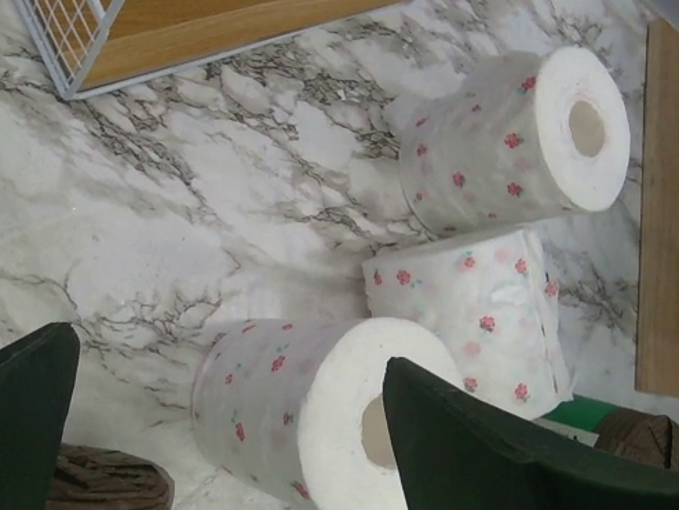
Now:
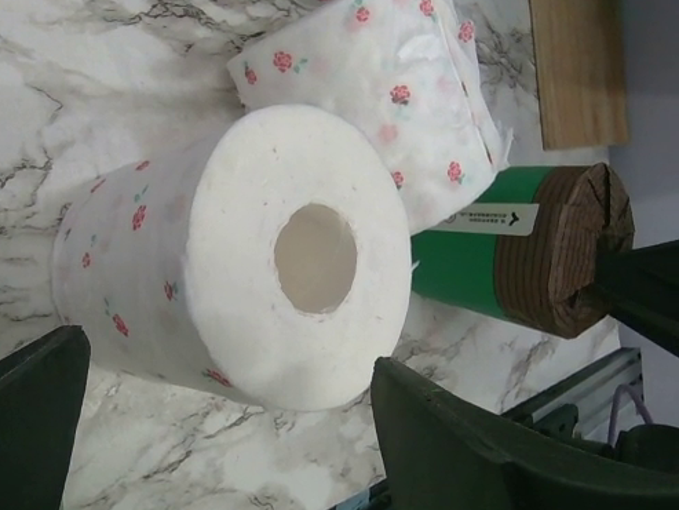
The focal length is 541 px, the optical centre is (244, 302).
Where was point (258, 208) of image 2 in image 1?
[360, 382]
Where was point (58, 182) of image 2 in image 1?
[220, 317]
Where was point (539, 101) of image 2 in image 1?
[636, 345]
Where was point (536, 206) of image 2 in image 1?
[596, 435]
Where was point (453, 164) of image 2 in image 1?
[521, 385]
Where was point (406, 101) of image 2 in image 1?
[491, 329]
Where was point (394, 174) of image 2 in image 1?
[470, 380]
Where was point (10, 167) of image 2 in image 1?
[194, 299]
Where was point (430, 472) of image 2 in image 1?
on the gripper
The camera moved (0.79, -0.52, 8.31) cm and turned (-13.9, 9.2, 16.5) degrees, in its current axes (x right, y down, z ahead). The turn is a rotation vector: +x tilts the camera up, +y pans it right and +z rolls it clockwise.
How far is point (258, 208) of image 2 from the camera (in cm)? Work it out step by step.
Same point in image 1: (360, 382)
Lens distortion: small
With the camera's turn undone = (360, 382) rotated by (13.9, -9.2, -16.5) degrees = (271, 228)
Shift in y = 228 - 208 = 20 px
Pixels from centre = 228 - 302 = -74 px
Depth = (focal length * move down - pixels from centre * move ahead) / shift = (541 * (-0.52) - (-74) * 8.31) / 20 = (-281.32 - (-614.94)) / 20 = 333.62 / 20 = 16.7 cm
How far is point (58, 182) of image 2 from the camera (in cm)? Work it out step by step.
Same point in image 1: (220, 317)
Lens distortion: small
With the camera's turn undone = (220, 317) rotated by (13.9, -9.2, -16.5) degrees = (117, 204)
Shift in x = 117 - 58 = 59 px
Pixels from centre = 117 - 244 = -127 px
Depth = (focal length * move right - pixels from centre * move ahead) / shift = (541 * 0.79 - (-127) * 8.31) / 59 = (427.39 - (-1055.37)) / 59 = 1482.76 / 59 = 25.1 cm
